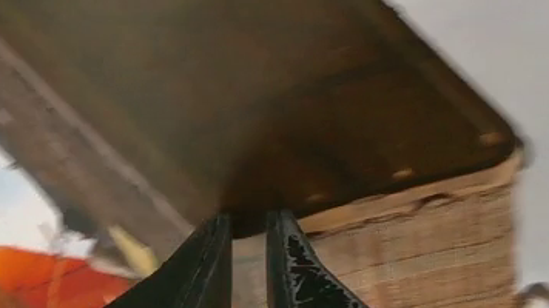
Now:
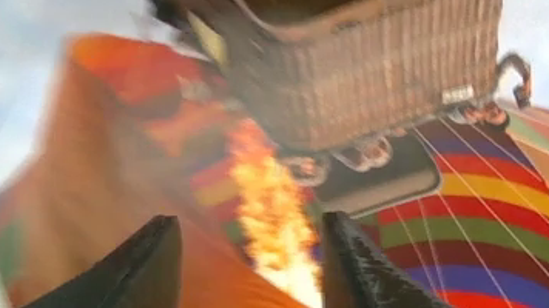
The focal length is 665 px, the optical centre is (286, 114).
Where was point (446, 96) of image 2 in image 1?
out of view
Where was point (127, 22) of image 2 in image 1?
[35, 235]
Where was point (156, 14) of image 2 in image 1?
[67, 225]
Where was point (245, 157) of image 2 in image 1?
out of view
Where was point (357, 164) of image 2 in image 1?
out of view
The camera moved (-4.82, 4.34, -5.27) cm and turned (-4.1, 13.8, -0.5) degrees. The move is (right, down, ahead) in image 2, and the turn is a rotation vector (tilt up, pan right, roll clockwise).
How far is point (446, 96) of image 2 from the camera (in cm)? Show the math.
Same point in image 1: out of view, so can't triangulate
Depth ≈ 20.6 cm
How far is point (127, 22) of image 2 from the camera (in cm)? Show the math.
Same point in image 1: (35, 235)
Lens distortion: small
Corrected for the turn = (35, 235) rotated by (4.1, -13.8, 0.5) degrees = (-167, 196)
Shift in x = -167 − 127 = -294 px
Pixels from centre = -167 − 286 = -453 px
Depth = (focal length × move right − pixels from centre × move ahead) / shift = (665 × (-4.82) − (-453) × (-5.27)) / (-294) = (-3205.3 − 2387.31) / (-294) = -5592.61 / (-294) = 19.0 cm
